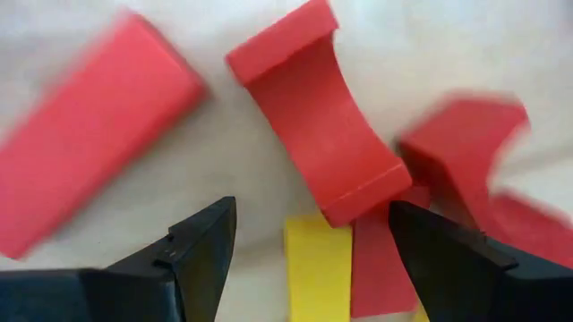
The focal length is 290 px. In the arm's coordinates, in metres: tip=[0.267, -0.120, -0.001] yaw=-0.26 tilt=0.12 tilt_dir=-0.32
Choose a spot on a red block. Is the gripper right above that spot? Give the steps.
Red block: pixel (324, 126)
Spot straight below the gripper: (315, 214)
Offset right in the picture ~ 0.000 m
Offset up in the picture ~ 0.035 m
Picture right, in the arm's axes = (cos(yaw), sin(yaw)) = (cos(-0.26), sin(-0.26)) = (0.966, -0.257)
Picture up, in the arm's axes = (-sin(yaw), cos(yaw)) = (0.257, 0.966)
Move = offset right * picture right + offset up * picture up = 0.000 * (0.966, -0.257) + 0.035 * (0.257, 0.966) = (0.009, 0.034) m
Target = tip + move = (0.267, -0.120) + (0.009, 0.034) = (0.276, -0.086) m
Length of the move = sqrt(0.009**2 + 0.034**2) = 0.035 m
Lined up (within 0.02 m)? 0.035 >= 0.02, so no
